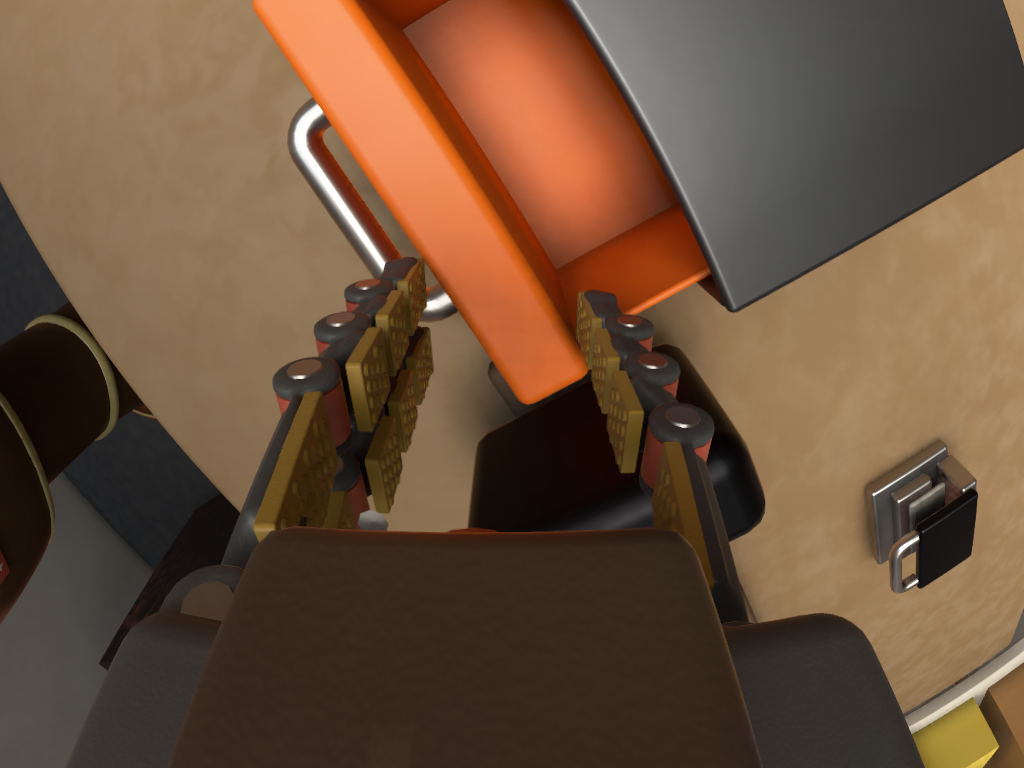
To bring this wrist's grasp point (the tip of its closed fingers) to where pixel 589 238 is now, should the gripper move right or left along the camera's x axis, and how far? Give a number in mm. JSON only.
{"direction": "right", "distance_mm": 45}

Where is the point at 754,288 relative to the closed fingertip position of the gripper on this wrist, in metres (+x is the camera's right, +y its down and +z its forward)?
(0.084, -0.017, -0.008)

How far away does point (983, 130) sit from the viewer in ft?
0.415

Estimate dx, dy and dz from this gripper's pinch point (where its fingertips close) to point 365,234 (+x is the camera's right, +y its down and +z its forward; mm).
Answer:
(-60, -49, 44)

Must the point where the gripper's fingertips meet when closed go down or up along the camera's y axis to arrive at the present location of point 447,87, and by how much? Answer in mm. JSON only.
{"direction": "up", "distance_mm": 137}

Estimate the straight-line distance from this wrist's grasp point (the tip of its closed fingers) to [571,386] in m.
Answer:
0.148

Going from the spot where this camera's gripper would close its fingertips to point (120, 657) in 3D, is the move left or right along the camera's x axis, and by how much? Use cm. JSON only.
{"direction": "left", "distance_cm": 4.1}

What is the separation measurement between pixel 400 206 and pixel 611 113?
0.479 ft

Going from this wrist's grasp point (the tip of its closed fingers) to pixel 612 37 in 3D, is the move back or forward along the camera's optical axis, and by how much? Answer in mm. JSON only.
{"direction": "back", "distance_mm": 42}

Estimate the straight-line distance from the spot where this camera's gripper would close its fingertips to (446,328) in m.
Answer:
0.154

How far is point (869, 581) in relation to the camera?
43.9 cm

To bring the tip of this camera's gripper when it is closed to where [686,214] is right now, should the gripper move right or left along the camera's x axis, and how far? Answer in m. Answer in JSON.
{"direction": "right", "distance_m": 0.057}

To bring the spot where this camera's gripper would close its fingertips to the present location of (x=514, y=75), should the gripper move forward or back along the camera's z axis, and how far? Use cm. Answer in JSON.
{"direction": "forward", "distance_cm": 6.6}

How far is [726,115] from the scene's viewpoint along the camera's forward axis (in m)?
0.135

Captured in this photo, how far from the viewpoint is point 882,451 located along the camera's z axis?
14.23 inches

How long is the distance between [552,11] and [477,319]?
17.4cm

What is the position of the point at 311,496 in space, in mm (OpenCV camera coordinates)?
(-34, 19, 83)

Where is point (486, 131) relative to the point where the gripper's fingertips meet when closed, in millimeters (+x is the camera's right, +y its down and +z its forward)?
(-10, -115, 79)

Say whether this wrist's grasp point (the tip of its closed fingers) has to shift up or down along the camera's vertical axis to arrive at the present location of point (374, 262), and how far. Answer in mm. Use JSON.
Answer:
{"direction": "up", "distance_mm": 38}

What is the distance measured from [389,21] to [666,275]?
6.40 inches
